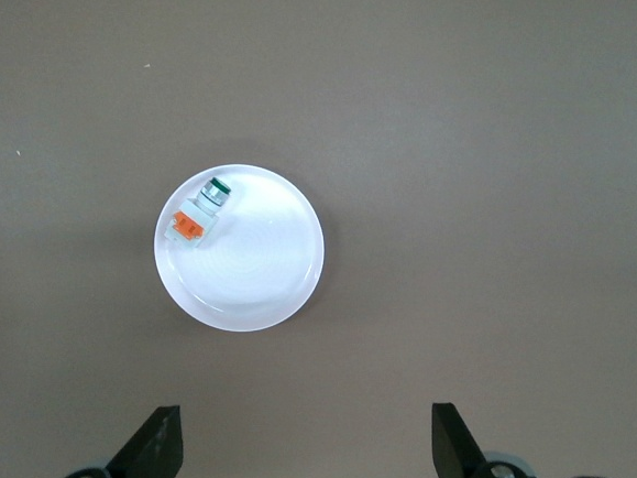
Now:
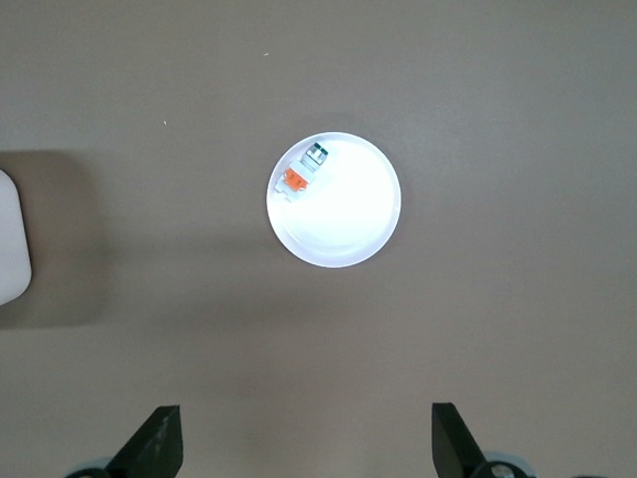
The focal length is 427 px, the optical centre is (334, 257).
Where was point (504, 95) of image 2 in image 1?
[446, 112]
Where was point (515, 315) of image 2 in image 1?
[471, 375]
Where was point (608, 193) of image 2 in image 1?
[575, 226]
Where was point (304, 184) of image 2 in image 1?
[199, 231]
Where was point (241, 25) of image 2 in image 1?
[109, 30]
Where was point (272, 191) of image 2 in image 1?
[161, 240]
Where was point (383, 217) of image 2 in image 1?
[304, 266]
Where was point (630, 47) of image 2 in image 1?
[592, 53]
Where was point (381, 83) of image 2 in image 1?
[293, 100]
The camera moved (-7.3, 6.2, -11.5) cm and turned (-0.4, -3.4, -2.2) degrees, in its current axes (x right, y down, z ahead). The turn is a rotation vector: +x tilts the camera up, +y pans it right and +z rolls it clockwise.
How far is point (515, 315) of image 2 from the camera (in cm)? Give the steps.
In image 1: (471, 375)
Lens distortion: small
With the camera's turn undone = (471, 375) rotated by (0.4, 3.4, 2.2) degrees = (495, 380)
Disparity in y = 380 − 315 = 65 px
Pixels from centre = 380 − 257 = 123 px
Depth = (focal length × move down − pixels from centre × move ahead) / disparity = (427 × 6.2 − 123 × (-11.5)) / 65 = (2647.4 − (-1414.5)) / 65 = 4061.9 / 65 = 62.5 cm
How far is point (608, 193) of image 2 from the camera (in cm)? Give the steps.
In image 1: (575, 226)
Lens distortion: small
With the camera's turn undone = (575, 226) rotated by (0.4, 3.4, 2.2) degrees = (611, 232)
Disparity in y = 232 − 193 = 39 px
Pixels from centre = 232 − 257 = -25 px
Depth = (focal length × move down − pixels from centre × move ahead) / disparity = (427 × 6.2 − (-25) × (-11.5)) / 39 = (2647.4 − 287.5) / 39 = 2359.9 / 39 = 60.5 cm
